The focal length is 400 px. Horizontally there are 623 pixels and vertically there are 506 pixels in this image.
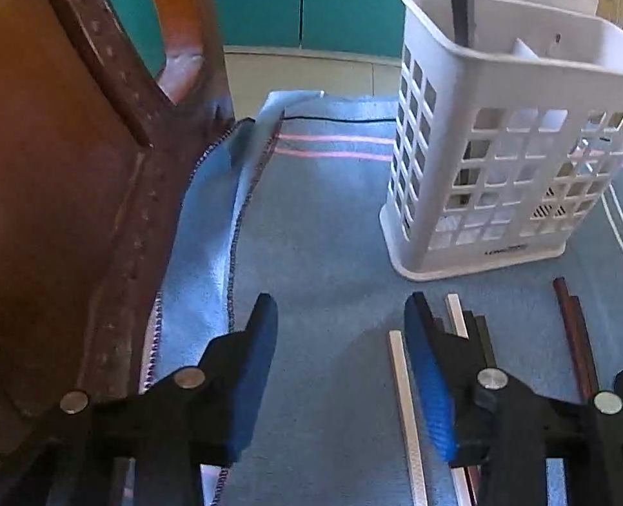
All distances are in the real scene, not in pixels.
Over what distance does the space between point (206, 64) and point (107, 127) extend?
0.11 metres

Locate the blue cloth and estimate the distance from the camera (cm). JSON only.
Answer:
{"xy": [316, 242], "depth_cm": 24.9}

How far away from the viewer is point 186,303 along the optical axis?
0.23 metres

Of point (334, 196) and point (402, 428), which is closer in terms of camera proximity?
point (402, 428)

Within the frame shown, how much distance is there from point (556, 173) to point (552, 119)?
0.130 feet

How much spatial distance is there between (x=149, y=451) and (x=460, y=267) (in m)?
0.22

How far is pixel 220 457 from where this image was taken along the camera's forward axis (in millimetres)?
67

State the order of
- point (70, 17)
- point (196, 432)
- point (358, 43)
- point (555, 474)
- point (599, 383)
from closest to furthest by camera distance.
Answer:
point (196, 432)
point (70, 17)
point (555, 474)
point (599, 383)
point (358, 43)

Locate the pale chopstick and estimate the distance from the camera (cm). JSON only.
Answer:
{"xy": [409, 436], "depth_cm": 18.4}

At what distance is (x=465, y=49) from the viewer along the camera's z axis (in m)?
0.12

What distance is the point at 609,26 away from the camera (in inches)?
6.24

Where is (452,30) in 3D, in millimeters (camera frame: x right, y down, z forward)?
(70, -110, 165)

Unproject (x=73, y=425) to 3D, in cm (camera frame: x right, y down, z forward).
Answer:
(-4.9, 3.7, 6.5)

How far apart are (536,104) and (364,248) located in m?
0.14

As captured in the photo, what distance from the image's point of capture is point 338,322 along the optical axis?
22.0 cm

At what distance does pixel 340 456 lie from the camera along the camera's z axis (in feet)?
0.58

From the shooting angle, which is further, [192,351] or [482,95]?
[192,351]

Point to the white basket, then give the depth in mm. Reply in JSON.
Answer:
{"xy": [509, 152], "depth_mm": 160}

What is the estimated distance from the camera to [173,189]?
186 millimetres

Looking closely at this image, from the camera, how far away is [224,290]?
22.0 centimetres
